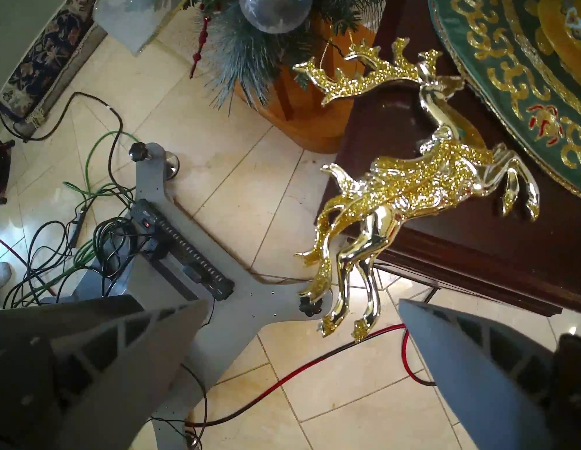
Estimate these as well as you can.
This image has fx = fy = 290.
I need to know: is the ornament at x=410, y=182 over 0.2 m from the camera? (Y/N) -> N
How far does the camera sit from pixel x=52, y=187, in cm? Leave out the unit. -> 104.8
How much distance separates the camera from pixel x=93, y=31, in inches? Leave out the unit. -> 41.3
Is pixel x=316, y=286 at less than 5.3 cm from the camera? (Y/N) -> N
